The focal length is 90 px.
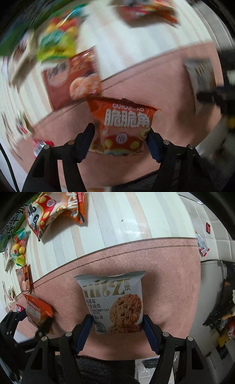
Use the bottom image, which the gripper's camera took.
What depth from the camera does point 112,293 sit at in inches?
3.64

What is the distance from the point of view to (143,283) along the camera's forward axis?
0.103 m

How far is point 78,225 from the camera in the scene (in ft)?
0.264

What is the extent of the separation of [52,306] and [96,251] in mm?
127

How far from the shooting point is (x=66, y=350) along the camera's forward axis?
45mm

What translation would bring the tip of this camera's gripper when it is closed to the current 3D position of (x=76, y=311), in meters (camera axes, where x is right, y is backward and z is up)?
(-0.068, -0.005, 0.004)

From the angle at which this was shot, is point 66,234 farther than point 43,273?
No

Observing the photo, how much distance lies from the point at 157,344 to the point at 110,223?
0.123 metres

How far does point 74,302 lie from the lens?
0.414ft

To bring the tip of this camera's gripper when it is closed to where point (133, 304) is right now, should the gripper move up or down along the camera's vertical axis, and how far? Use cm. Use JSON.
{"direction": "up", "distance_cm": 2.3}

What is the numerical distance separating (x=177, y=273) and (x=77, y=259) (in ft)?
0.403

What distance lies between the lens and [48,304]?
136 mm

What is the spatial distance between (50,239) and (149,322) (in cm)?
17.3

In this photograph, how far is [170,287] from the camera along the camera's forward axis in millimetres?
103

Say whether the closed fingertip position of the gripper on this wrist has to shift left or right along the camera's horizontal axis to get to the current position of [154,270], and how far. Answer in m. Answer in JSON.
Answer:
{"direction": "right", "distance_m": 0.041}

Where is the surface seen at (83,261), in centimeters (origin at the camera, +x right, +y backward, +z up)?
(-4.0, -9.8, 3.5)

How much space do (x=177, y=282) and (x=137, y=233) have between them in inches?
3.01

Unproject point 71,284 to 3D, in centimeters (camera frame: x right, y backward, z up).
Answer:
(-6.2, -11.3, 1.0)

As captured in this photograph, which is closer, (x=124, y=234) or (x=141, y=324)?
(x=124, y=234)

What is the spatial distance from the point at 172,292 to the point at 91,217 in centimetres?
13.7

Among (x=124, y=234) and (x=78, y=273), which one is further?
(x=78, y=273)

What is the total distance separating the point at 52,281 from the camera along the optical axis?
11.3 cm

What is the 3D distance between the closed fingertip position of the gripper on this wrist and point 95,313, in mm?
39

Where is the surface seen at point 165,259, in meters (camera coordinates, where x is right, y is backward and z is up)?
(0.055, -0.088, 0.036)

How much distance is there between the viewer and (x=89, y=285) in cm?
9.3
